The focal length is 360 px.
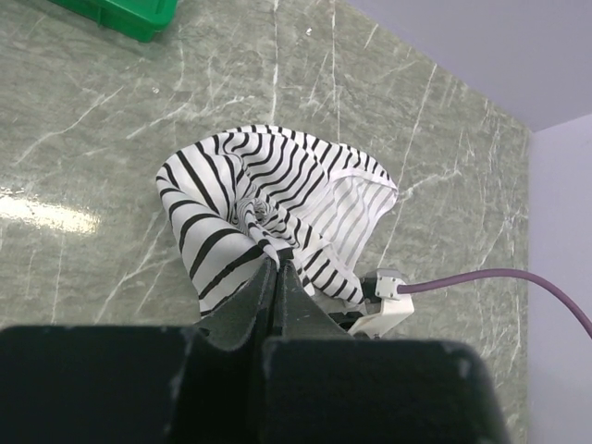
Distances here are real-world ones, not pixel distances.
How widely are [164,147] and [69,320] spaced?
200 mm

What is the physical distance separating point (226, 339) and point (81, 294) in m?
0.34

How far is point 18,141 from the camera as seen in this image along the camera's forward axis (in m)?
0.34

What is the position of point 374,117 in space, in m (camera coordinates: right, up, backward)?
(0.127, 0.172, -0.577)

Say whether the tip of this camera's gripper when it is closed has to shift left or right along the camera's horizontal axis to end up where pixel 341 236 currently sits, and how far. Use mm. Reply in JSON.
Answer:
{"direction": "right", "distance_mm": 70}

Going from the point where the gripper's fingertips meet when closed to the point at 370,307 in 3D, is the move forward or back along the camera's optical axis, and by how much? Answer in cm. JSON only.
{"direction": "forward", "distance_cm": 18.3}

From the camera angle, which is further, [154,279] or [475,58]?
[475,58]

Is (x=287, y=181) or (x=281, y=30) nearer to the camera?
(x=287, y=181)

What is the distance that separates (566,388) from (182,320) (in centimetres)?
71.8

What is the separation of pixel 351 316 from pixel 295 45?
0.38 m

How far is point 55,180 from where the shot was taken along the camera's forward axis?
34.7cm

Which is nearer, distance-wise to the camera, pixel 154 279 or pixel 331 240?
pixel 154 279

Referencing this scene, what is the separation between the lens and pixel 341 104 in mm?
544

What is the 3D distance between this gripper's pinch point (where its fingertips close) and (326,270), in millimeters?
323

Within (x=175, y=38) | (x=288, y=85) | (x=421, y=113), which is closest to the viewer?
(x=175, y=38)

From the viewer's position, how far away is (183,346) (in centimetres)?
3.5

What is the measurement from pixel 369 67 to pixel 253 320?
588 millimetres

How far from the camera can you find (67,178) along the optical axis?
352 mm

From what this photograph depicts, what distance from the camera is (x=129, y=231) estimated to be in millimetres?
375

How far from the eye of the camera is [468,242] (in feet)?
2.17

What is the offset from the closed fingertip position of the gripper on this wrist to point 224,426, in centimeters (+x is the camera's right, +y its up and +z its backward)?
(-0.5, -1.3, 9.5)

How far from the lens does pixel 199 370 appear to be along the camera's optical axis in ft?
0.13

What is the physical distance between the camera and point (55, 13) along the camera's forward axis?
364 mm

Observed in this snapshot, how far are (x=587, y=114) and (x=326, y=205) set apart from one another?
0.68 m

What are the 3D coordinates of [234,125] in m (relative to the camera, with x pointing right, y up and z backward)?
(-0.075, 0.123, -0.450)

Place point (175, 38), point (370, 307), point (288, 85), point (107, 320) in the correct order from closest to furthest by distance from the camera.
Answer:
1. point (370, 307)
2. point (107, 320)
3. point (175, 38)
4. point (288, 85)

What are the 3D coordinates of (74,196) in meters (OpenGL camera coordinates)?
(-0.217, 0.027, -0.353)
